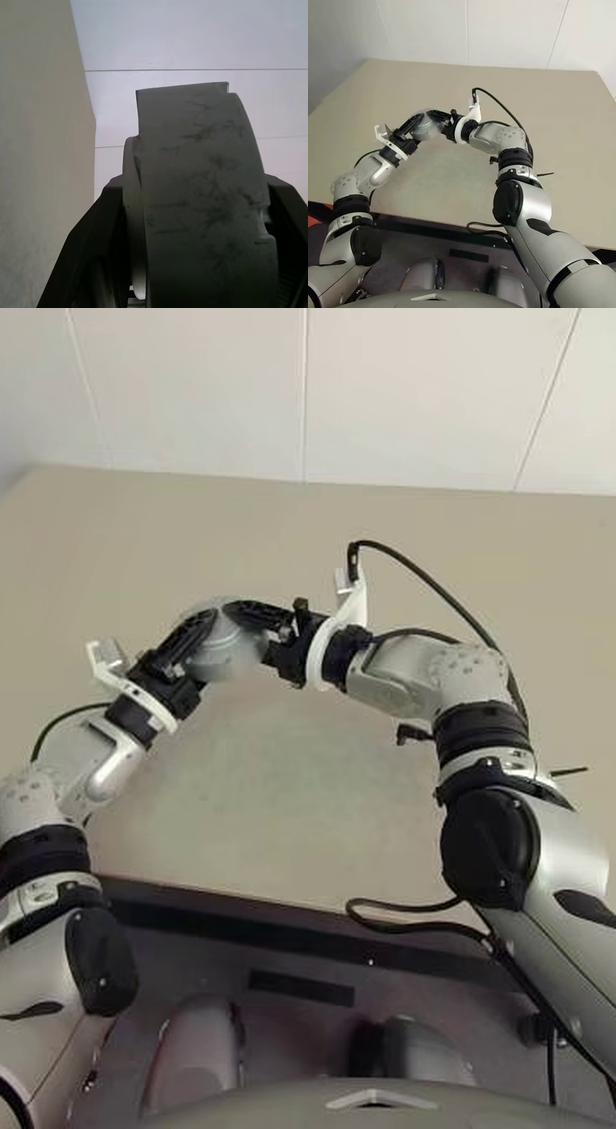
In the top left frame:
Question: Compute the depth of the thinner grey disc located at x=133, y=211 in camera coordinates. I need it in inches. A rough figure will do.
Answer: Looks like 3 in.

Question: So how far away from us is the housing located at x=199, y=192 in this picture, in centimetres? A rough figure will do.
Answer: 6 cm from the camera.

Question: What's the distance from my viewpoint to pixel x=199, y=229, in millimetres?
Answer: Around 61 mm.

